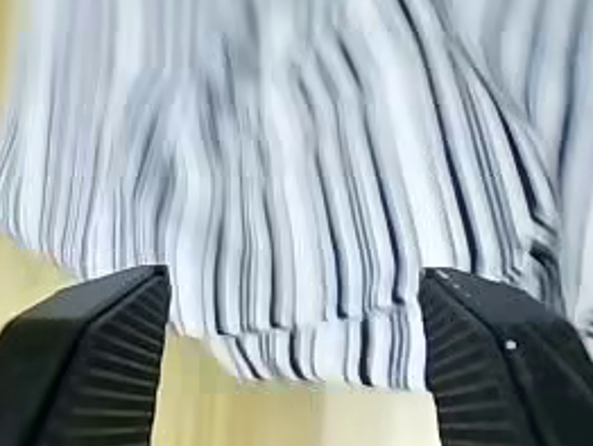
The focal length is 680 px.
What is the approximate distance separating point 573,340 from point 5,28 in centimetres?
28.4

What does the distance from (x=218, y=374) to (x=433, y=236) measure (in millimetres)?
73

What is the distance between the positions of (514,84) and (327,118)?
5.1cm

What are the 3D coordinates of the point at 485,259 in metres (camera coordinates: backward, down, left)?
(-0.158, 0.008, -0.044)

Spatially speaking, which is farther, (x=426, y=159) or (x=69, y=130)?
(x=69, y=130)

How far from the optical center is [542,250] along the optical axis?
0.498 feet

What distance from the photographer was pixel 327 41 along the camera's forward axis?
0.633 ft

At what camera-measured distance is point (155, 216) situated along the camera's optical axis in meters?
0.220

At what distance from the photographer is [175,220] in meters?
0.214

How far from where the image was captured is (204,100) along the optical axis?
217 mm

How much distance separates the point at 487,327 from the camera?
0.073 metres

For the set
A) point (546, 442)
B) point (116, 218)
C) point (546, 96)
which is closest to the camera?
point (546, 442)

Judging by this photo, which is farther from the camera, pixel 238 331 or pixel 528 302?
pixel 238 331

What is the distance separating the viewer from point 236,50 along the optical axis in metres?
0.213

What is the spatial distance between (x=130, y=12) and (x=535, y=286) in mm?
171

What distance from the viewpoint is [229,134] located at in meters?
0.207

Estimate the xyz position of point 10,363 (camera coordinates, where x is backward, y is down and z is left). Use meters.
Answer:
(-0.067, 0.014, 0.028)

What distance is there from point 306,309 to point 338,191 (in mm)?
33

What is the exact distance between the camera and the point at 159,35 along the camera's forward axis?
235 millimetres

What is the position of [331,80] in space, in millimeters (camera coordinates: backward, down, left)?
(-187, -39, -10)

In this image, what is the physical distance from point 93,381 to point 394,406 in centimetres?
10.6

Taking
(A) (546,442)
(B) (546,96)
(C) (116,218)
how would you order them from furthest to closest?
1. (C) (116,218)
2. (B) (546,96)
3. (A) (546,442)
